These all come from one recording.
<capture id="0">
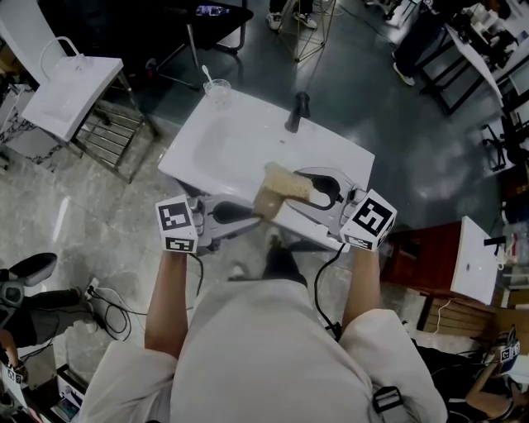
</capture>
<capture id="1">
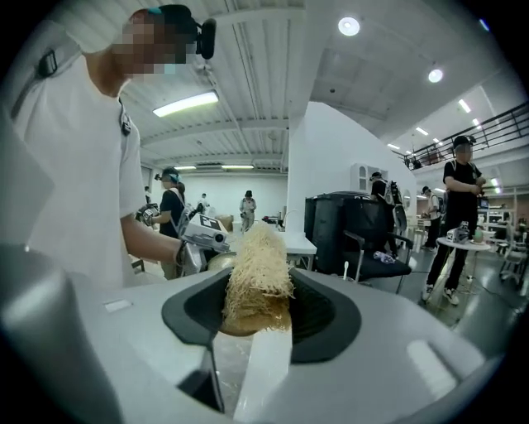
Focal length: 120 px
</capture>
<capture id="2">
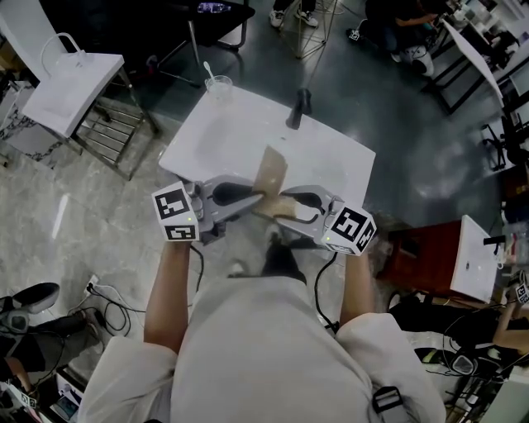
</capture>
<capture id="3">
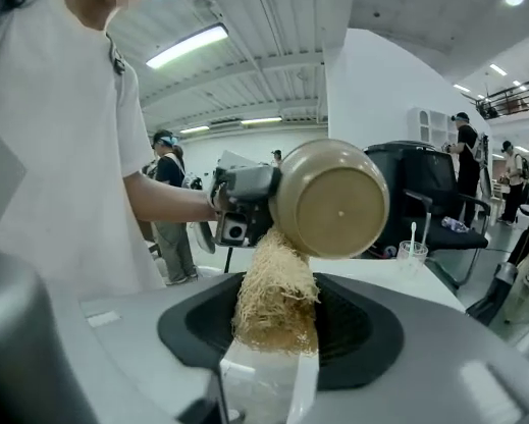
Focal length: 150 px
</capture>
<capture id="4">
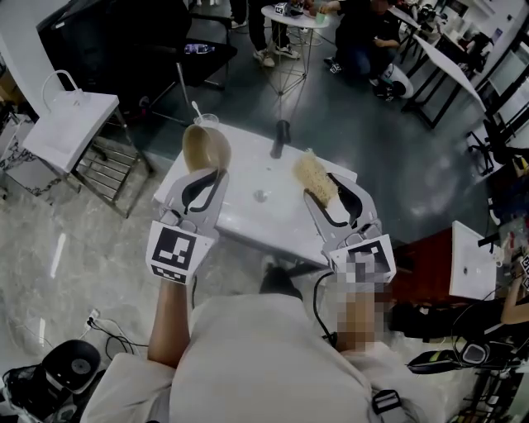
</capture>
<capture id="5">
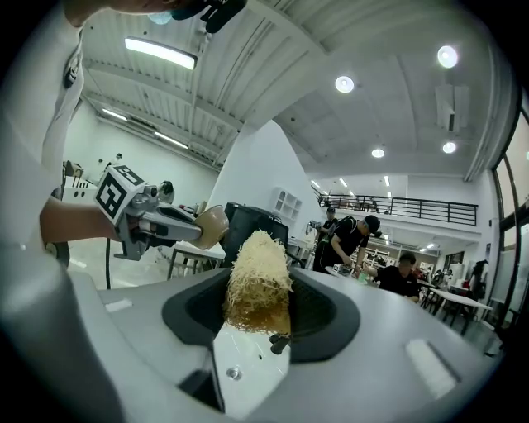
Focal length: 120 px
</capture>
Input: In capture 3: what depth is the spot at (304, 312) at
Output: approximately 0.08 m
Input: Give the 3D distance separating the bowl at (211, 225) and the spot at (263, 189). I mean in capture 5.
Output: approximately 2.92 m
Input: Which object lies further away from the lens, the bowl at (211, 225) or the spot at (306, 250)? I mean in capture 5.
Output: the spot at (306, 250)
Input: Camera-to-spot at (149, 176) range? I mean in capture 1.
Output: approximately 4.53 m
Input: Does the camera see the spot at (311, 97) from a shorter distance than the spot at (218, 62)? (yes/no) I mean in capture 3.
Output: no
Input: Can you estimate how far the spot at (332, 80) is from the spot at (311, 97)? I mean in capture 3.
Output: approximately 2.16 m
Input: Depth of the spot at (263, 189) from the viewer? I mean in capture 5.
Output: approximately 3.11 m
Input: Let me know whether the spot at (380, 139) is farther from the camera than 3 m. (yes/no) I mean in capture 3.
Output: no
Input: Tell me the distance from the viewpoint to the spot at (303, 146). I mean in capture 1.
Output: approximately 1.82 m
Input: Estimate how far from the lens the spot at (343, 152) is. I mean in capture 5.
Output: approximately 5.61 m
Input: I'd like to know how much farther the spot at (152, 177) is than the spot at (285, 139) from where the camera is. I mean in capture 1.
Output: approximately 1.59 m
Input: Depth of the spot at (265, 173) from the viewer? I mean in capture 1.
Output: approximately 5.11 m
